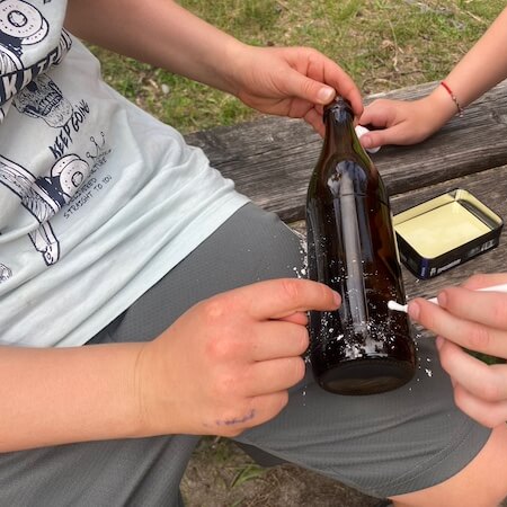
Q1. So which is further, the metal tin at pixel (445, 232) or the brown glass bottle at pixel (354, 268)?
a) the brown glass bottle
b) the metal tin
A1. b

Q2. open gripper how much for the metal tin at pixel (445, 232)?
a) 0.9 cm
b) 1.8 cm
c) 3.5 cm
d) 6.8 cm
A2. d

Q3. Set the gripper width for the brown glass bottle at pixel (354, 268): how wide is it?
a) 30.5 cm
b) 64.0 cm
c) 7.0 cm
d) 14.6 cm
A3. c

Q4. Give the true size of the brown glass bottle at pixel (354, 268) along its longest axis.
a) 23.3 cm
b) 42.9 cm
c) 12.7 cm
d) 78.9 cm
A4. a

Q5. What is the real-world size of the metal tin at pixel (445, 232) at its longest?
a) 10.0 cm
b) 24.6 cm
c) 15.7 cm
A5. a

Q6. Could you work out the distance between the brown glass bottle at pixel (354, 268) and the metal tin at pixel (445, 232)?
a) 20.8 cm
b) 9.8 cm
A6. a

